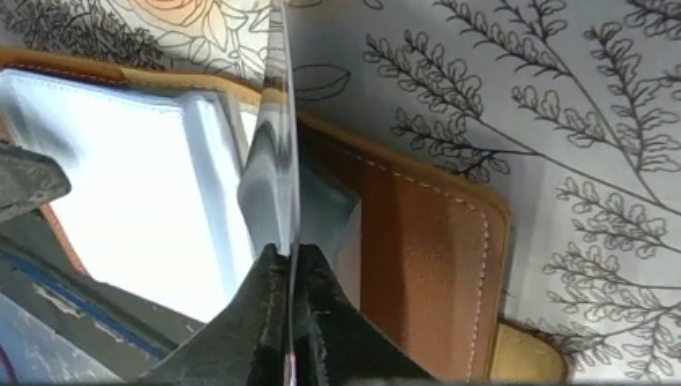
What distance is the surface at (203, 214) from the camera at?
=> It's about 18.3 cm away.
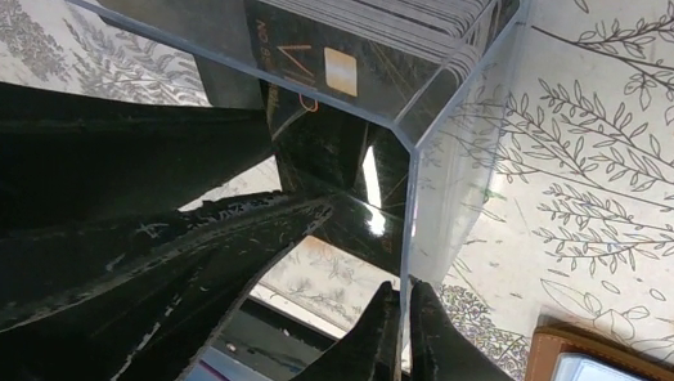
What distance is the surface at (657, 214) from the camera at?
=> It's about 15.2 cm away.
